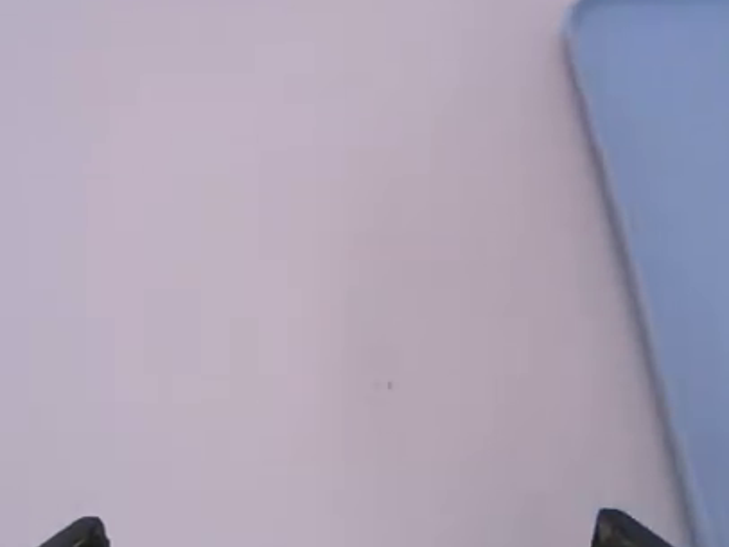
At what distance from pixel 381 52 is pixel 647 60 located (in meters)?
0.13

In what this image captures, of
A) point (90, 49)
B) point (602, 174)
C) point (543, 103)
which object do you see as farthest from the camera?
point (90, 49)

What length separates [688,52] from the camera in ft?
1.12

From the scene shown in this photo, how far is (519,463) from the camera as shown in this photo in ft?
0.76

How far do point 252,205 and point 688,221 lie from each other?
0.581 feet

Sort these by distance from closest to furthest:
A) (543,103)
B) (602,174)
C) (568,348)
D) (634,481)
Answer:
(634,481) → (568,348) → (602,174) → (543,103)

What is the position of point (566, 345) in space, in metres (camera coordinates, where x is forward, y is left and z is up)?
(0.257, -0.073, -0.026)

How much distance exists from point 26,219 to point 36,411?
0.290 ft

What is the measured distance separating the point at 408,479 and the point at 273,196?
0.13m

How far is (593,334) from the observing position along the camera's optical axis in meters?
0.26

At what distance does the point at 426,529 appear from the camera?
22.1 cm

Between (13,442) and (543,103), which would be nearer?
(13,442)

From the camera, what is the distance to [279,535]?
0.722 ft

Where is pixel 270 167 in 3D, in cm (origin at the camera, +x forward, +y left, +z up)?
(30.4, 4.1, 4.5)

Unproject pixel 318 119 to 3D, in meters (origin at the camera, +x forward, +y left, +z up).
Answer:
(0.320, 0.021, 0.069)

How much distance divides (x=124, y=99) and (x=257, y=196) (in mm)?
89

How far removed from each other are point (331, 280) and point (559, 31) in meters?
0.18

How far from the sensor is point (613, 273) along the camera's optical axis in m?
0.27

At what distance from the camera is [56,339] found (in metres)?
0.26

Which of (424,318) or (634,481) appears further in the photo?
(424,318)

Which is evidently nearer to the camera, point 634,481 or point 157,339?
point 634,481

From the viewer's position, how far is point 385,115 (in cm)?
32.1

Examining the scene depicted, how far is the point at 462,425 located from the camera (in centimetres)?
24.0
